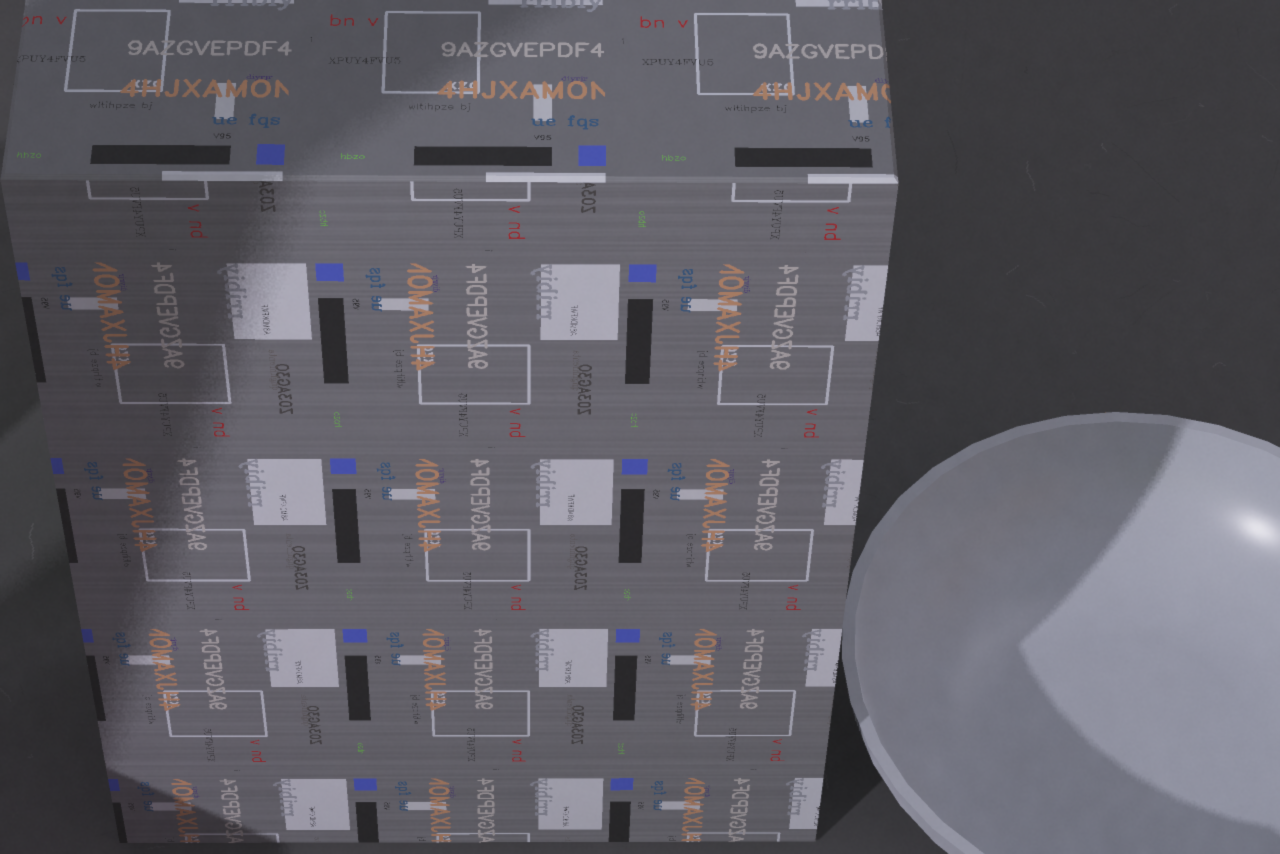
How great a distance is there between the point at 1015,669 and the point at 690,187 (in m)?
0.242

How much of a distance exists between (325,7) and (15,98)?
6.1 cm

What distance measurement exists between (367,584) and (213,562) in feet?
0.107

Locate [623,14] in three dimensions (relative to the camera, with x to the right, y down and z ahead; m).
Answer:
(-0.003, -0.078, 0.627)

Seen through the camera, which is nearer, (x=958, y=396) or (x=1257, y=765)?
(x=1257, y=765)

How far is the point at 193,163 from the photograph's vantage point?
600 millimetres

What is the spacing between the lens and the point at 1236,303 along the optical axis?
88.7cm

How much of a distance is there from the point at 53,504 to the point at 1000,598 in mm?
238

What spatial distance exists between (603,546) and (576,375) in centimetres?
5.5

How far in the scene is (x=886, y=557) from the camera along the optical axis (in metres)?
0.792

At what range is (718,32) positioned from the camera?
24.59 inches

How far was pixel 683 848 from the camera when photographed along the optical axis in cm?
77.6

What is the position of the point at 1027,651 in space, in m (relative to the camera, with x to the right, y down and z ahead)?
(0.095, 0.055, 0.809)

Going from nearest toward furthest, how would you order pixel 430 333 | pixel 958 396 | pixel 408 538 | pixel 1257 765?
pixel 430 333 < pixel 408 538 < pixel 1257 765 < pixel 958 396

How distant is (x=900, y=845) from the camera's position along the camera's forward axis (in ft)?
2.552

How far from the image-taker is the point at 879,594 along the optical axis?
0.790 m

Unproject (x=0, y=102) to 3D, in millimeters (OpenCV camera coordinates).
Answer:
(-178, -90, 922)

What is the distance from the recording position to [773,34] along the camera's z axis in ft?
2.050

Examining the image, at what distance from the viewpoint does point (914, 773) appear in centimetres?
77.1

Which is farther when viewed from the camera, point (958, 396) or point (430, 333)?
point (958, 396)

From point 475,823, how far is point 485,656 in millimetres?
67

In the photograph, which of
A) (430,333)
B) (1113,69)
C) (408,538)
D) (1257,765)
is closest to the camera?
(430,333)

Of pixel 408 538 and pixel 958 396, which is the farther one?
pixel 958 396
